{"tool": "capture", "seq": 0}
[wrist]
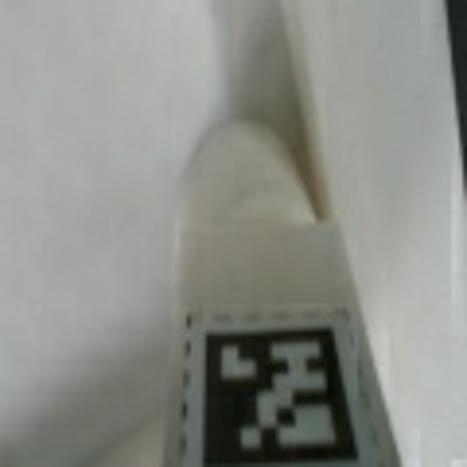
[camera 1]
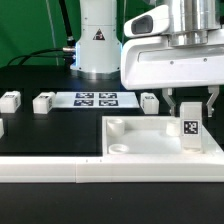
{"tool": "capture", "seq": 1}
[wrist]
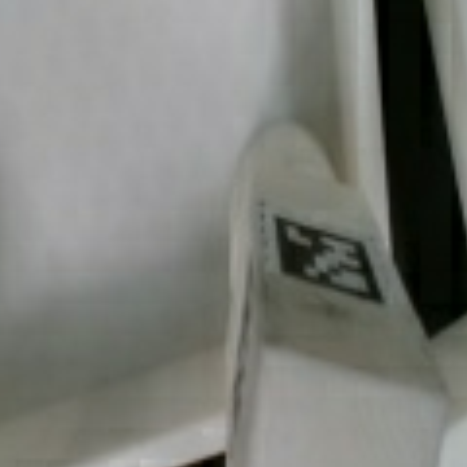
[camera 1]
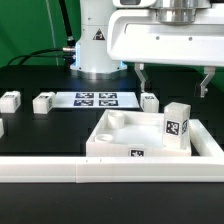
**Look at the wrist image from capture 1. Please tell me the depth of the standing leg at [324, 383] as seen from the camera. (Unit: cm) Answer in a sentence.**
The distance between the lens and the standing leg at [324, 383] is 9.3 cm.

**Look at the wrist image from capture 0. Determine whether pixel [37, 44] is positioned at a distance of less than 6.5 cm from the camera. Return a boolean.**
False

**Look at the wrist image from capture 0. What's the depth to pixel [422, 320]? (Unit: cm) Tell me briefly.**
From the lens, pixel [422, 320] is about 13.5 cm away.

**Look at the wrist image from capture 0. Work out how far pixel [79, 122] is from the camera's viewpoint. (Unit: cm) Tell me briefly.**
The distance from the camera to pixel [79, 122] is 14.3 cm.

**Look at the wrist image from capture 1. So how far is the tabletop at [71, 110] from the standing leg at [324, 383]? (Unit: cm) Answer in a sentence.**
The vector from the tabletop at [71, 110] to the standing leg at [324, 383] has a length of 10.7 cm.

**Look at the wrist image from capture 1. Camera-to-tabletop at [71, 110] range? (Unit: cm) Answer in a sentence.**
The camera is separated from the tabletop at [71, 110] by 17.5 cm.

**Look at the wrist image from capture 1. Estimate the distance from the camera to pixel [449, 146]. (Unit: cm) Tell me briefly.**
Measured from the camera, pixel [449, 146] is 18.2 cm away.

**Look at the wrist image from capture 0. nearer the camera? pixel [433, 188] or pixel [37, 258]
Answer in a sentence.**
In the depth comparison of pixel [433, 188] and pixel [37, 258], the closer one is pixel [433, 188].

